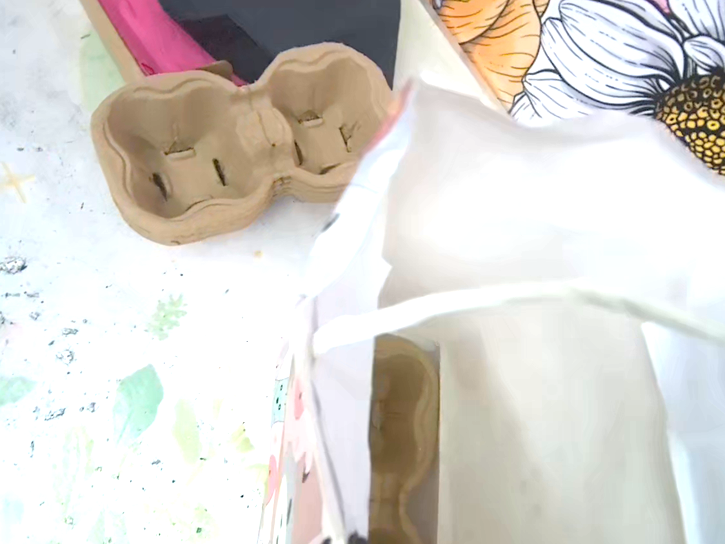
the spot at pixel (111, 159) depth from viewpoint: 272 mm
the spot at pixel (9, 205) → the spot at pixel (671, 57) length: 529 mm
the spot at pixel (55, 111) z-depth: 334 mm
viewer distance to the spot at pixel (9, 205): 302 mm
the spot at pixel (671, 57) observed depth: 390 mm
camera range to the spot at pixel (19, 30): 345 mm
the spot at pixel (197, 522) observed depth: 277 mm
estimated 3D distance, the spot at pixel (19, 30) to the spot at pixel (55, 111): 71 mm
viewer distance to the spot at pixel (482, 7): 493 mm
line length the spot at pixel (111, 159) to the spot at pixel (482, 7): 408 mm
